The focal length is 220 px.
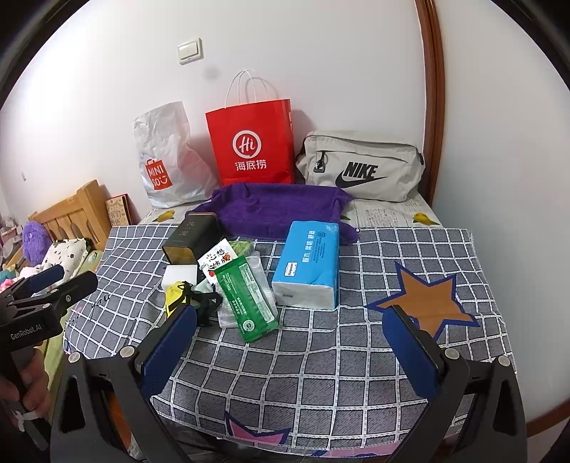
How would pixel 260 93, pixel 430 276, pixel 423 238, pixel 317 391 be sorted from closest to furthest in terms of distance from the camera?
pixel 317 391
pixel 430 276
pixel 423 238
pixel 260 93

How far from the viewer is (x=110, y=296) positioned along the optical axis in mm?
345

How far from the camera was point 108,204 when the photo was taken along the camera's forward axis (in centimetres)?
79.9

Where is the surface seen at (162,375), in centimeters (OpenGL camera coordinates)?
(-5.0, -5.2, -6.4)

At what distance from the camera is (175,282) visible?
12.70 inches

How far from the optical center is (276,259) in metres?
0.421

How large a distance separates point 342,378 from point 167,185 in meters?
0.648

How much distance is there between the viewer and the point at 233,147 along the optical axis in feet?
1.913

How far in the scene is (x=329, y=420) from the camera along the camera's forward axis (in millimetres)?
188

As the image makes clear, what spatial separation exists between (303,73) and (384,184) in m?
0.425

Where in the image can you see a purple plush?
(34,239)

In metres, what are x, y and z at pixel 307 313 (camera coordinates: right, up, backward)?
(0.026, -0.105, -0.311)

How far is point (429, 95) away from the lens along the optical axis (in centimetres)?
50.0

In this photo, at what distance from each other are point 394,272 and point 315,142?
1.362 feet

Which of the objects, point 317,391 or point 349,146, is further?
point 349,146

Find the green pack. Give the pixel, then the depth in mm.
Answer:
(248, 296), 308 mm

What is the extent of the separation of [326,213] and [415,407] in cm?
44.2

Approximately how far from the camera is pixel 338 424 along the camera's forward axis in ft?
0.602
